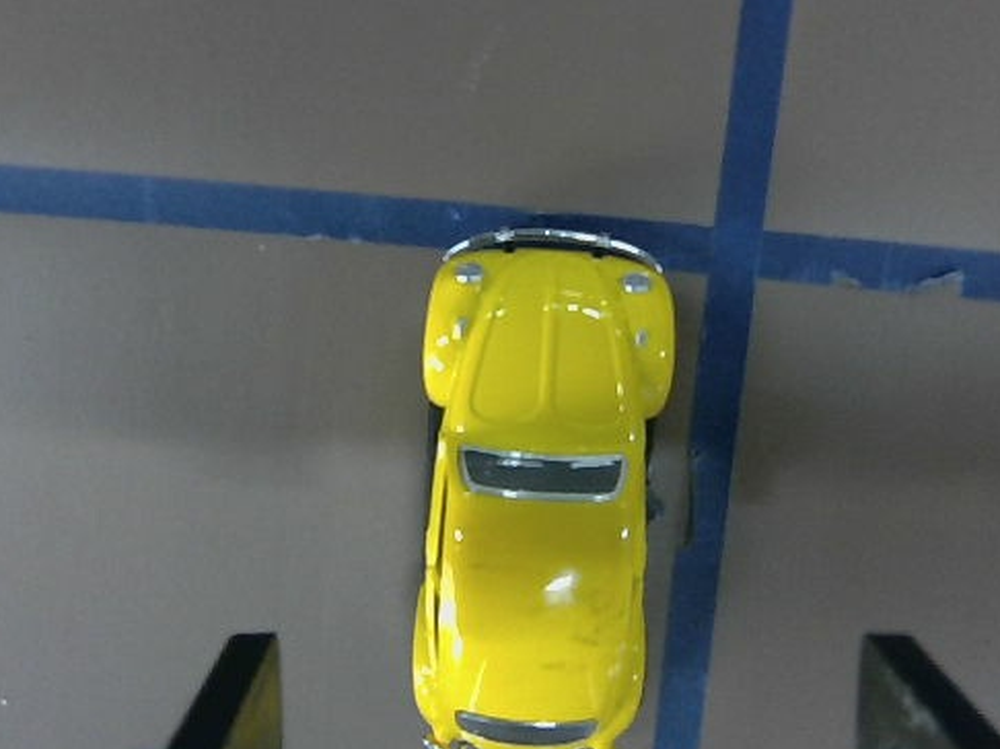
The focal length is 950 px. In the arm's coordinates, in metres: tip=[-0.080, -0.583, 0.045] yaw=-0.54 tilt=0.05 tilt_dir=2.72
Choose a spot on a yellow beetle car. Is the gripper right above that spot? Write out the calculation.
Yellow beetle car: at (536, 536)
Where the gripper would land: (562, 636)
Offset right in the image ≈ -0.005 m
Offset up in the image ≈ 0.018 m
Image right, in the arm's axes = (cos(yaw), sin(yaw)) = (cos(-0.54), sin(-0.54)) = (0.858, -0.514)
Image up, in the arm's axes = (-sin(yaw), cos(yaw)) = (0.514, 0.858)
Move = offset right × image right + offset up × image up = -0.005 × (0.858, -0.514) + 0.018 × (0.514, 0.858) = (0.005, 0.018) m
Goal = tip + move = (-0.080, -0.583) + (0.005, 0.018) = (-0.075, -0.565) m
Distance to move = √(0.005² + 0.018²) = 0.019 m
Lined up (within 0.02 m)? 0.019 < 0.02, so yes
